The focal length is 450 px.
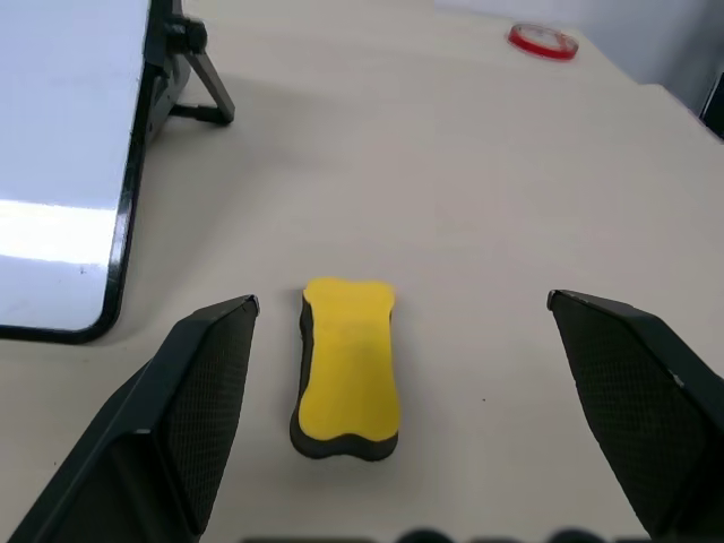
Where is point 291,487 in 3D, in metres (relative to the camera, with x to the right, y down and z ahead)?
(-0.021, 0.069, 0.141)

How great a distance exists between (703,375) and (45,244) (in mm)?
195

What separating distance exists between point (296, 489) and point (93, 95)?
16.6 centimetres

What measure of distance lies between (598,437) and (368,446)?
78mm

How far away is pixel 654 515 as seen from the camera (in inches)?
2.67

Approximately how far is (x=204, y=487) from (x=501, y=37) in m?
0.578

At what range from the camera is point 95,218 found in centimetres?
16.8

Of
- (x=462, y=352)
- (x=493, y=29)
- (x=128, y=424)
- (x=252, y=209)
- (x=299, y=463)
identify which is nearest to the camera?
(x=128, y=424)

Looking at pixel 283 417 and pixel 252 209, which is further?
pixel 252 209

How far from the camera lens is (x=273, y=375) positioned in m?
0.166

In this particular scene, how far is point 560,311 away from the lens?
0.100 metres

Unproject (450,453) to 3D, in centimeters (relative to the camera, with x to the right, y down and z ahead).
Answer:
(3.3, 6.3, 15.5)

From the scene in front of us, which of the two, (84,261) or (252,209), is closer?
(84,261)

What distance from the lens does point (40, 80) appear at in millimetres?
172

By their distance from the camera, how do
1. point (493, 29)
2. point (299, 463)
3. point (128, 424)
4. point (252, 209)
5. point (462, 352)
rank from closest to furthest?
point (128, 424), point (299, 463), point (462, 352), point (252, 209), point (493, 29)

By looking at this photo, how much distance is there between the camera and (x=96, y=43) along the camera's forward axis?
177 mm

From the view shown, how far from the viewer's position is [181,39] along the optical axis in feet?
0.595

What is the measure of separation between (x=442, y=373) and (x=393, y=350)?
0.071 ft

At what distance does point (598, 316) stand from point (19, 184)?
195 mm

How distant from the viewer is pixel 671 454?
65 millimetres

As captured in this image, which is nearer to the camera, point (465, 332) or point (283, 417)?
point (283, 417)

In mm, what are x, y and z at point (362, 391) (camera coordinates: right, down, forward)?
(2, 42, 153)

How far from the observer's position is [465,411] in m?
0.166
